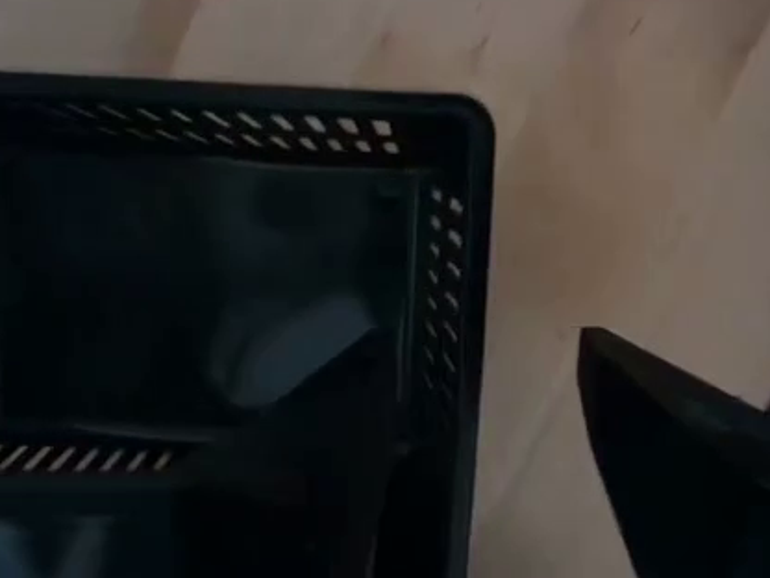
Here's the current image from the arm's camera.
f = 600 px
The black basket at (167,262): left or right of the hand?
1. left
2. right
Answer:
1. left
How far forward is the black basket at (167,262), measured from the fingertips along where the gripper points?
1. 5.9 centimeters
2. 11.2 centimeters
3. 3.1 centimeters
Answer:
1. 5.9 centimeters
